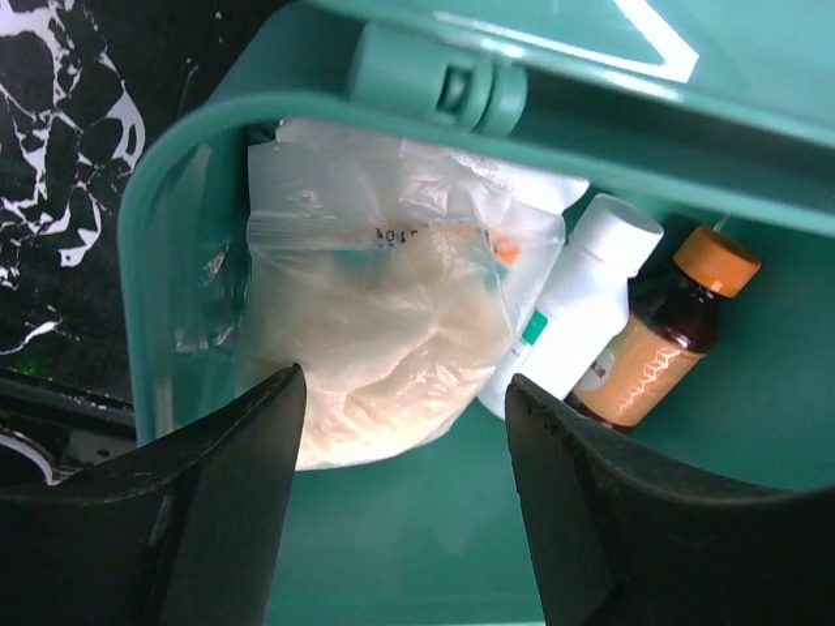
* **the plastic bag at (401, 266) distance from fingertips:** 0.033 m
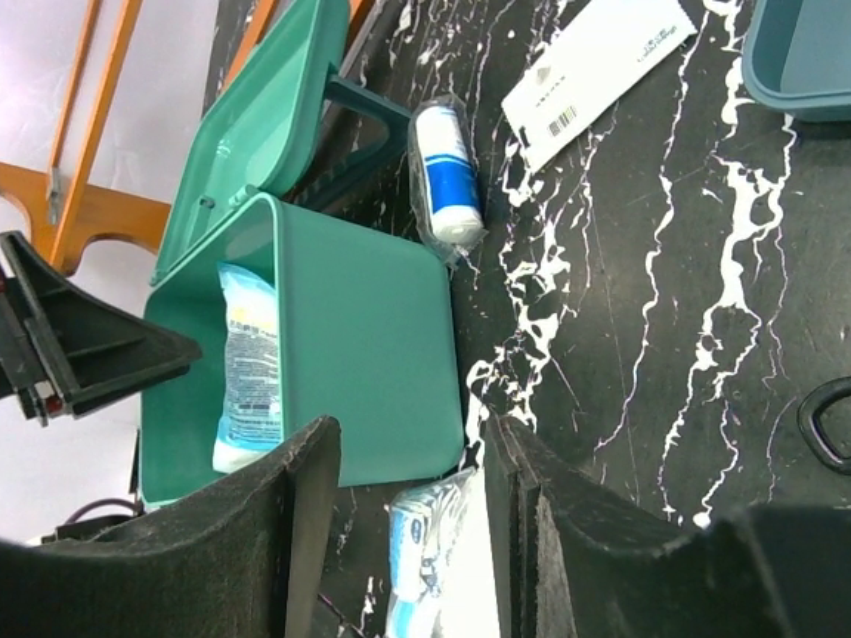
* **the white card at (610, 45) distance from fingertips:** 0.246 m
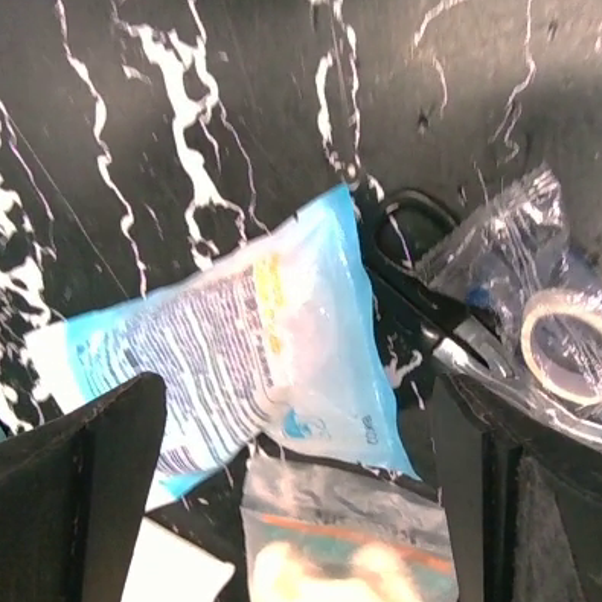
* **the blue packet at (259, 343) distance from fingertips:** 0.051 m
